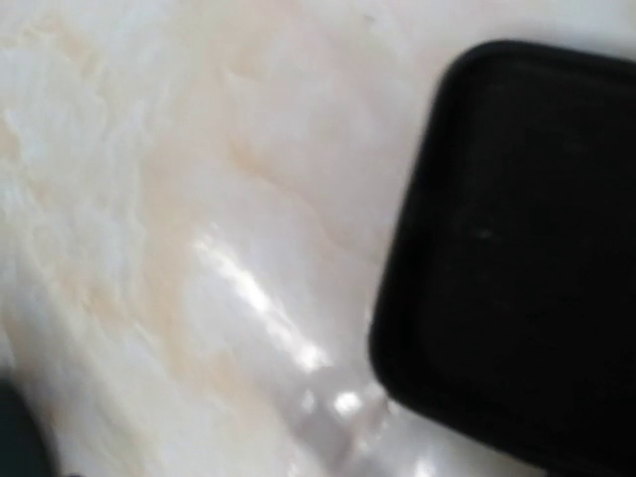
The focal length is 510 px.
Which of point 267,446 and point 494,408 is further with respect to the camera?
point 267,446

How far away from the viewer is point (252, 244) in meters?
0.13

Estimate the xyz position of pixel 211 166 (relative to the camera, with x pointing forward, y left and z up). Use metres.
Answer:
(0.135, 0.028, 0.020)

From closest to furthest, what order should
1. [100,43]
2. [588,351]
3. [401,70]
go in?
[588,351] → [401,70] → [100,43]

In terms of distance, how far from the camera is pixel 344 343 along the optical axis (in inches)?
4.60

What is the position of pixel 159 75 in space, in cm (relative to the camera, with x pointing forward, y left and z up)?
(14.5, 4.6, 4.9)

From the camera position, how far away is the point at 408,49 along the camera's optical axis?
0.11m

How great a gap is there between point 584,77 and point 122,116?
13.0 cm

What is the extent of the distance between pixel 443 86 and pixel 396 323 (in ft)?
0.17

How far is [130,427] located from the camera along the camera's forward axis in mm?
152

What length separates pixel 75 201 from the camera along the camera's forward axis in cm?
16.4

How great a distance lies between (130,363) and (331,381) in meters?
0.07

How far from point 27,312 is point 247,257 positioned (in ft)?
0.35

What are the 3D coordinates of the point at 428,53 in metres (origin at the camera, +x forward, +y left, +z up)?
(0.107, -0.026, 0.041)

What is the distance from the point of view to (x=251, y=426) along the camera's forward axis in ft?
0.42

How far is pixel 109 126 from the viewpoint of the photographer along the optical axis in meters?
0.16

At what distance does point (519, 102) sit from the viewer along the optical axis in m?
0.10

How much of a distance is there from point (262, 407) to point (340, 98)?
80mm

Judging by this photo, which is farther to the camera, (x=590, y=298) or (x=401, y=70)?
(x=401, y=70)

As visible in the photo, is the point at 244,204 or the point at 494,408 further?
the point at 244,204

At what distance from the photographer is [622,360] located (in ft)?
0.28

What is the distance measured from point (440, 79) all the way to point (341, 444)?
0.287ft

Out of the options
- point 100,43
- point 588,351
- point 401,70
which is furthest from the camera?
point 100,43
